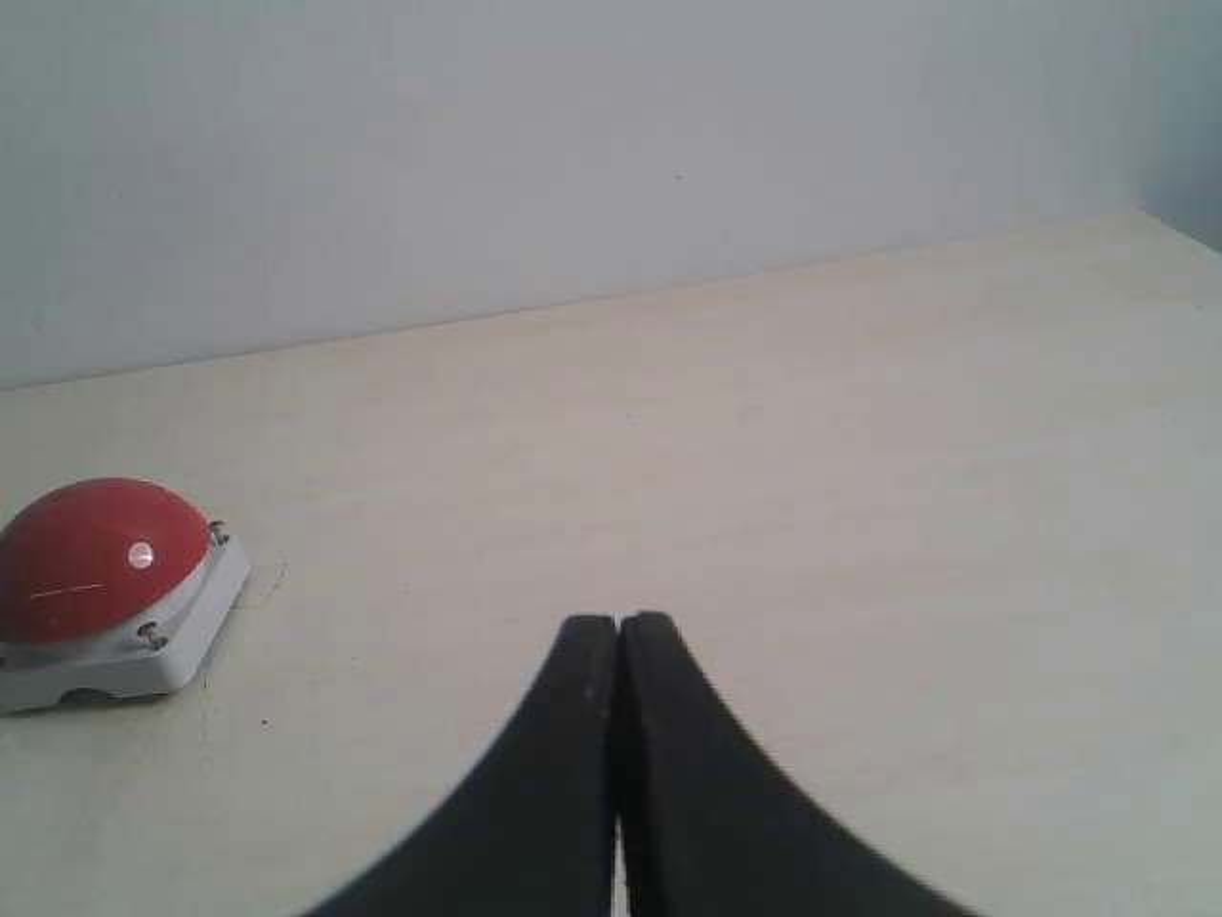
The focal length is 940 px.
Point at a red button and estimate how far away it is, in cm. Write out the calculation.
Position in the image: (96, 554)
Edges: (125, 478), (125, 698)
Size in the image = 698 − 478 = 220 px
True size ≈ 9.1 cm
Distance from the camera = focal length × true size ÷ size in the image = 940 × 9.1 ÷ 220 = 38.9 cm
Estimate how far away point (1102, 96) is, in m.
0.649
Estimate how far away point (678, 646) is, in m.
0.104
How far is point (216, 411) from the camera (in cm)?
61.2
